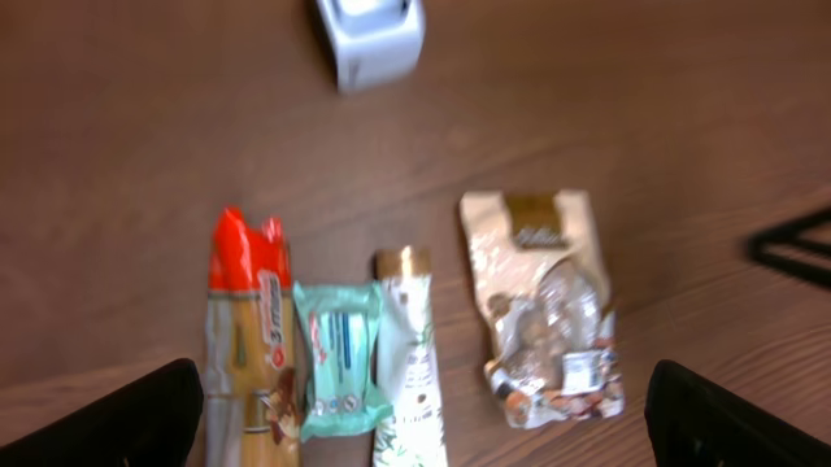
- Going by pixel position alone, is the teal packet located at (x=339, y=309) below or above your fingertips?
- above
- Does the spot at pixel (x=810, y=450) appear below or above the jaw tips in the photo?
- below
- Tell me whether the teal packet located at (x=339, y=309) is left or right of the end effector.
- left
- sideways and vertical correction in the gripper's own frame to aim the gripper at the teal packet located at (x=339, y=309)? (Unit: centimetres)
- left: 6.7 cm, down: 14.8 cm
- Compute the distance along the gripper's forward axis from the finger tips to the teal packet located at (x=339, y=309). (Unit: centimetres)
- 23.1 cm
